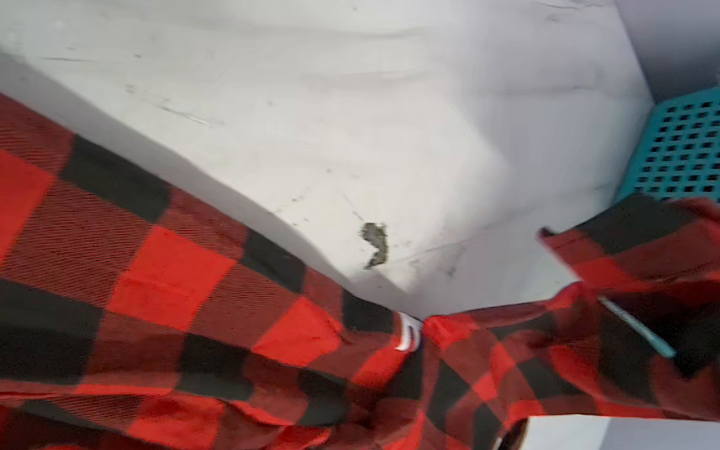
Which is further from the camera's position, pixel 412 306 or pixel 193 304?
pixel 412 306

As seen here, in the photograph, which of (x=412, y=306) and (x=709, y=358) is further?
(x=412, y=306)

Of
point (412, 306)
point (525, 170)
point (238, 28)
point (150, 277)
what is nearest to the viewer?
point (150, 277)

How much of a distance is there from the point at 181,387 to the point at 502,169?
0.28 m

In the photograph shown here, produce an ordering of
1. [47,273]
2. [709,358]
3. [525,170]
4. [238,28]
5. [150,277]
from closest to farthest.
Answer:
[47,273], [150,277], [238,28], [709,358], [525,170]

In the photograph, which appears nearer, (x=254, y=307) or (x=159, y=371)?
(x=159, y=371)

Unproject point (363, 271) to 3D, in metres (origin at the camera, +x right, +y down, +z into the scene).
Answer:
(0.000, 0.028, 0.282)

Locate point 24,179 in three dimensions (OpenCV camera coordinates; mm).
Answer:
(-107, -14, 125)

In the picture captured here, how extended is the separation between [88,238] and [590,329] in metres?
0.26

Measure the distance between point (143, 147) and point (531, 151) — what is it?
314mm

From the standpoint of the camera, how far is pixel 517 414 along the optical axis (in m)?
0.32

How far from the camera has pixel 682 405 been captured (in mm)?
230

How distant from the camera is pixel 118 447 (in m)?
0.17

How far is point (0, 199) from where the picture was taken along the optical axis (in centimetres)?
12.3

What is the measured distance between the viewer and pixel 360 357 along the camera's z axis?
261 mm

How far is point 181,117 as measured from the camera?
7.25 inches

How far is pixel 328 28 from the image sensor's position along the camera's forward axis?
23.2 cm

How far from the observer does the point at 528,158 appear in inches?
15.57

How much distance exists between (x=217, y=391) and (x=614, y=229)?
0.668 ft

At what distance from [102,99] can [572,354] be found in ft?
0.88

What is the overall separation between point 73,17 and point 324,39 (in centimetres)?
11.9

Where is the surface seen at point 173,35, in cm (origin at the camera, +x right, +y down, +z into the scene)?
(-7.7, -7.3, 17.6)

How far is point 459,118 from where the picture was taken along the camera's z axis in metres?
0.32
